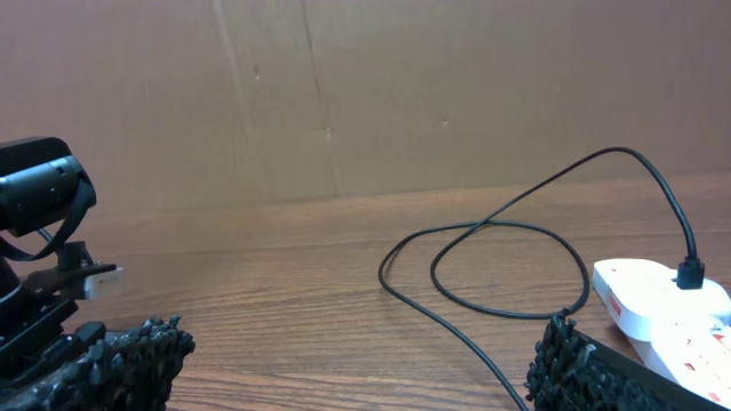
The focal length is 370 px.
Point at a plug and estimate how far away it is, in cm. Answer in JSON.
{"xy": [691, 268], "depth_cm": 27.0}
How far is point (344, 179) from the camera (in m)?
0.646
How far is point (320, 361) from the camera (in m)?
0.332
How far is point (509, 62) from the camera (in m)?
0.526
